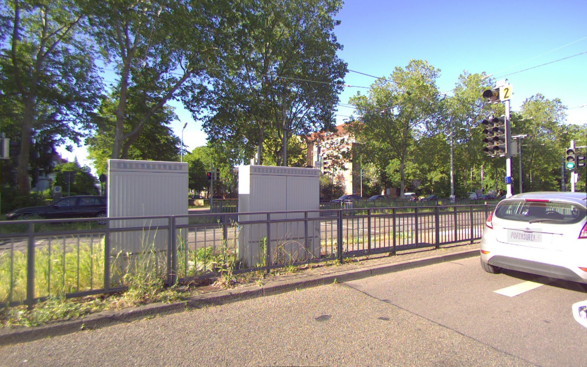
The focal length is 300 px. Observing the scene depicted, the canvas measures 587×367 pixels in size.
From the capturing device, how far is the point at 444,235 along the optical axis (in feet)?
28.1

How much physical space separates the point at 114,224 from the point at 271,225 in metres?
2.26

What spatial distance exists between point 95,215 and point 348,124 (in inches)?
1423

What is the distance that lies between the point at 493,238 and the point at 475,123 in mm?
46518

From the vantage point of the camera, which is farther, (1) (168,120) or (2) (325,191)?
(2) (325,191)

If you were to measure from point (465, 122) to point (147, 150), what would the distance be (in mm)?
42965

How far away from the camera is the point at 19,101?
23127 mm

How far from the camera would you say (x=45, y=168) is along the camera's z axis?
4078 cm

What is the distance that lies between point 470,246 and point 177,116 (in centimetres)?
4163

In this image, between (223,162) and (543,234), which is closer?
(543,234)

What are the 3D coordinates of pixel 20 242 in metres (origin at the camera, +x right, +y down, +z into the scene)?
(-7.28, 1.45, 7.96)

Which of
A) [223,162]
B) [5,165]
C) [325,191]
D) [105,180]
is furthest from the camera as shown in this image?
[223,162]

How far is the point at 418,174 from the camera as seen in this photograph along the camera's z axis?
202 feet

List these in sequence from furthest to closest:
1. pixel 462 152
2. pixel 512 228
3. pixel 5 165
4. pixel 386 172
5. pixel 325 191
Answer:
pixel 386 172 → pixel 325 191 → pixel 462 152 → pixel 5 165 → pixel 512 228

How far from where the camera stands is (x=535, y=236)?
453cm

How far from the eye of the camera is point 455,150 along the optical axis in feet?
137

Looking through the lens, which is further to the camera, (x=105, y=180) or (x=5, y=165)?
(x=5, y=165)

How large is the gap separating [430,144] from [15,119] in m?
43.9

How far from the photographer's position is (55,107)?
21.9 meters

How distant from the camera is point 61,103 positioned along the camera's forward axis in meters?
21.5

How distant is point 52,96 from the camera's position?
67.7 ft

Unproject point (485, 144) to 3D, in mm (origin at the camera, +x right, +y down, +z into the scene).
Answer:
(5887, -1229, 9310)

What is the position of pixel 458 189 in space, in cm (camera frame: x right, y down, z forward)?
(2140, 52, 3950)
